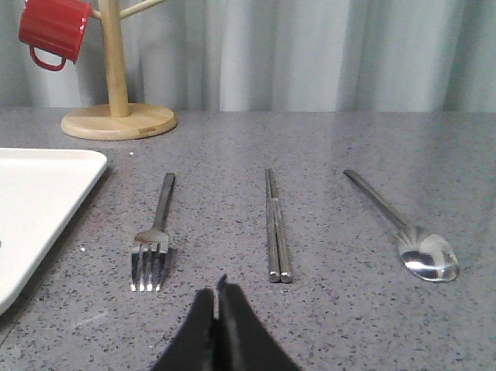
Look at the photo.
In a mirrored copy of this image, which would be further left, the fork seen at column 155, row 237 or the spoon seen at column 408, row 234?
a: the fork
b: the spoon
b
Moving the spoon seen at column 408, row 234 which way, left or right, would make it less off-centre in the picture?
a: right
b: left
b
